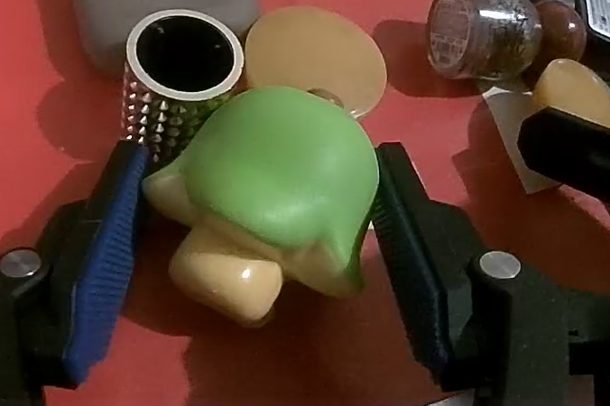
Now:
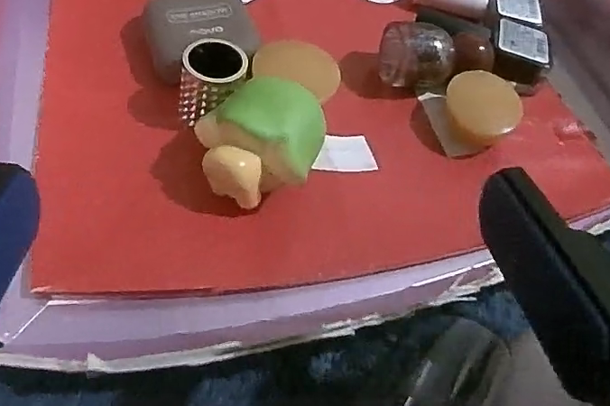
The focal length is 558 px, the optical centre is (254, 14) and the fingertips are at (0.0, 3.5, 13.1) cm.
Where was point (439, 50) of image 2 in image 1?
[524, 29]
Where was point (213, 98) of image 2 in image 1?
[177, 123]
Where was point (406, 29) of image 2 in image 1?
out of view
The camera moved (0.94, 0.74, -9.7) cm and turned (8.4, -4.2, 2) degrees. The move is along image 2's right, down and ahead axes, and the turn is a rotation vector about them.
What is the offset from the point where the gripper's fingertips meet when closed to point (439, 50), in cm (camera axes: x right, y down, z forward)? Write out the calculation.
Match in image 1: (524, 29)
Lens distortion: significant, but it mostly cancels in the depth
Corrected for the turn = (524, 29) rotated by (-8.4, 4.2, -2) degrees = (583, 103)
Disparity in x = 583 − 439 = 144 px
Pixels from centre = 583 − 254 = 329 px
Depth = (focal length × move right − pixels from centre × move ahead) / disparity = (558 × 0.94 − 329 × (-9.7)) / 144 = (524.52 − (-3191.3)) / 144 = 3715.82 / 144 = 25.8 cm
Right of the camera ≈ 8.9 cm
Down from the camera ≈ 1.8 cm
Offset = (right, down, depth) − fingertips = (8.9, 1.8, 25.8) − (0.0, 3.5, 13.1) = (8.9, -1.7, 12.7) cm
Is that point where the fingertips would close? no
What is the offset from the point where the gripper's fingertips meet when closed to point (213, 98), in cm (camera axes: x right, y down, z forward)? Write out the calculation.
Match in image 1: (177, 123)
Lens distortion: small
Corrected for the turn = (177, 123) rotated by (-8.4, 4.2, -2) degrees = (222, 212)
Disparity in y = 212 − 98 = 114 px
Pixels from centre = 212 − 14 = 198 px
Depth = (focal length × move down − pixels from centre × move ahead) / disparity = (558 × 0.74 − 198 × (-9.7)) / 114 = (412.92 − (-1920.6)) / 114 = 2333.52 / 114 = 20.5 cm
Right of the camera = (x − centre x) × depth / focal length = (213 − 254) × 20.5 / 558 = -1.5 cm
Down from the camera = (y − centre y) × depth / focal length = (98 − 14) × 20.5 / 558 = 3.1 cm
Offset = (right, down, depth) − fingertips = (-1.5, 3.1, 20.5) − (0.0, 3.5, 13.1) = (-1.5, -0.4, 7.4) cm
Is that point where the fingertips would close? no
